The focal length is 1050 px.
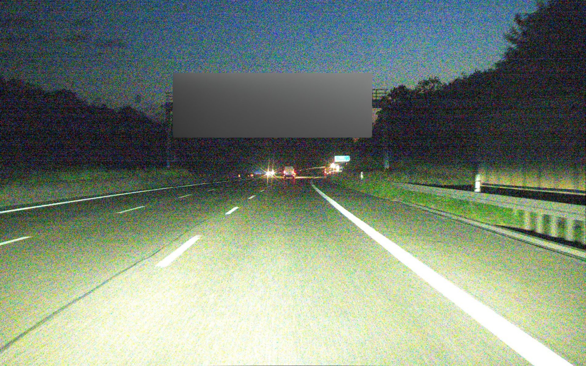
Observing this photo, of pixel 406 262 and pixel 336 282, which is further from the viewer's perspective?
pixel 406 262

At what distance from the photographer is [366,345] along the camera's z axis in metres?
9.04

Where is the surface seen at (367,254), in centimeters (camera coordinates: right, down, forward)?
(136, 132, 1852)

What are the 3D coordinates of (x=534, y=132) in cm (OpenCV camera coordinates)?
(758, -144, 3258)

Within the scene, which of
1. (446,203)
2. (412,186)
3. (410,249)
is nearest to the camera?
(410,249)

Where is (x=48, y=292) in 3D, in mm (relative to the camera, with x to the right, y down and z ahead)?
(-2921, 1352, 12592)

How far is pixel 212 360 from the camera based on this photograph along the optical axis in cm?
832

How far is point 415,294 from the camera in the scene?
41.9 feet

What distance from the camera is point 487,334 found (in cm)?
963

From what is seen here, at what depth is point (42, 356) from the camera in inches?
330

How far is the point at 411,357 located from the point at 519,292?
16.0ft

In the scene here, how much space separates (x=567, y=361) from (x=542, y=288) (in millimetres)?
5195

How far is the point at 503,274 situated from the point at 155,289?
17.2ft

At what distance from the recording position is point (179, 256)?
17689 millimetres

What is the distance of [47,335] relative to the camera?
9.32m

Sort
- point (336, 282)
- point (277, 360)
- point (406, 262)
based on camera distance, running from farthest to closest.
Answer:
1. point (406, 262)
2. point (336, 282)
3. point (277, 360)

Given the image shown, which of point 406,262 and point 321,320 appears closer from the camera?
point 321,320

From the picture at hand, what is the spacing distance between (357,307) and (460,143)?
5220 cm

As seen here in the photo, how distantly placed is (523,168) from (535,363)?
2668 cm

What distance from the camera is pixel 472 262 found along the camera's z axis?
17.2 metres

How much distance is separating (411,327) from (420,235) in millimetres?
13734

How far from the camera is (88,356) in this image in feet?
27.8

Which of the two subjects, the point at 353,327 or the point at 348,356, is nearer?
the point at 348,356
